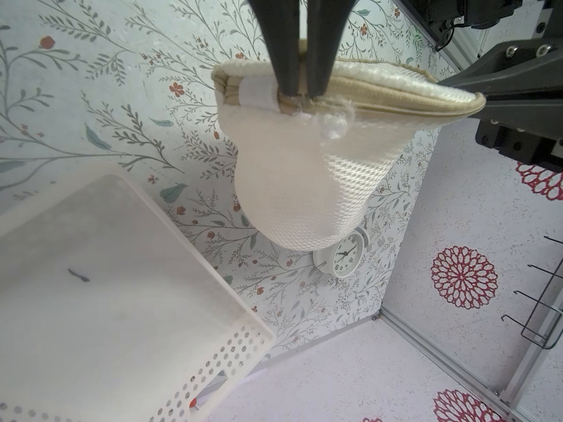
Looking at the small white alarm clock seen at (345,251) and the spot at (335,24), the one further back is the small white alarm clock seen at (345,251).
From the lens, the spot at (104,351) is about 0.333 metres away.
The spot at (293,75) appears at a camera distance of 0.082 metres.
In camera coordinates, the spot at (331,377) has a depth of 0.579 metres.
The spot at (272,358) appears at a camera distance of 0.544 metres.
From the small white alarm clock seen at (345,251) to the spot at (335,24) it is 0.468 metres.
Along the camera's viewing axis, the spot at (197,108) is 0.305 metres out.
